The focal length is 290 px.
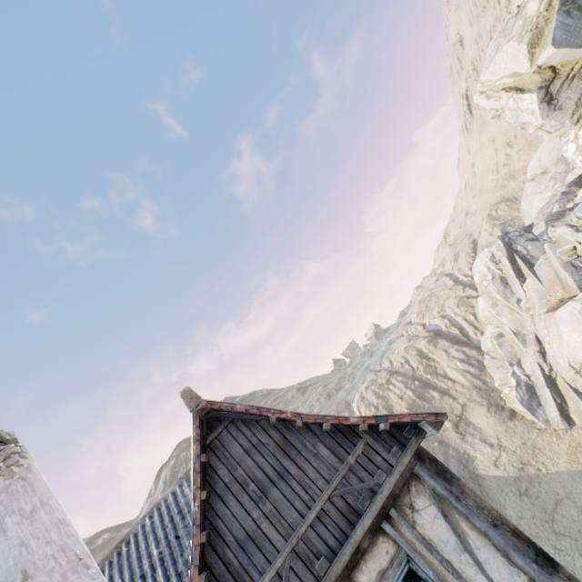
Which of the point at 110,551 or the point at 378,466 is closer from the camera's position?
the point at 378,466

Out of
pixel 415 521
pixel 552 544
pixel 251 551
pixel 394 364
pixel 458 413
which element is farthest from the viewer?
pixel 394 364

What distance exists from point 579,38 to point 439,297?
34.1 metres

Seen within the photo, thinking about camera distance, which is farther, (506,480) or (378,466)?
(506,480)

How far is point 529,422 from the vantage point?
885 inches

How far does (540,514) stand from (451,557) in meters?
21.5

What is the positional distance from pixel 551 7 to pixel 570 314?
20376 mm

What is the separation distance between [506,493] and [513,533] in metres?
22.9

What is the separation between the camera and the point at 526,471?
802 inches

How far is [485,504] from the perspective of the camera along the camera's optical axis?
429cm

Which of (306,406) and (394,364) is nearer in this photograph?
(394,364)

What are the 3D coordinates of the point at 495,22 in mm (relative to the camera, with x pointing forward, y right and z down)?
(51219, 35933, -47297)

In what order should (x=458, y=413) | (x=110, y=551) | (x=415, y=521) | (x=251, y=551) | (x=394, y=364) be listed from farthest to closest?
(x=394, y=364)
(x=458, y=413)
(x=110, y=551)
(x=415, y=521)
(x=251, y=551)

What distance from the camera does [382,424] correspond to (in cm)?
453

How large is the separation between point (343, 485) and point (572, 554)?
20.9 metres

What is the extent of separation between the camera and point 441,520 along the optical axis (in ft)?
13.7

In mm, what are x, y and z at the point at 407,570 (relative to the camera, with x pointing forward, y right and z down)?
(3898, 1565, 3746)

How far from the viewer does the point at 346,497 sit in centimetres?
420

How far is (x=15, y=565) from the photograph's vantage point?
3.54 meters

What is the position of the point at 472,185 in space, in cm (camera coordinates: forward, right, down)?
(5947, 3708, -2146)

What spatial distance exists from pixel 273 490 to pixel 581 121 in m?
31.8

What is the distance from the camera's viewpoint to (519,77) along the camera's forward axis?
22.5 m

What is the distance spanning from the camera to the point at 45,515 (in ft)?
13.1
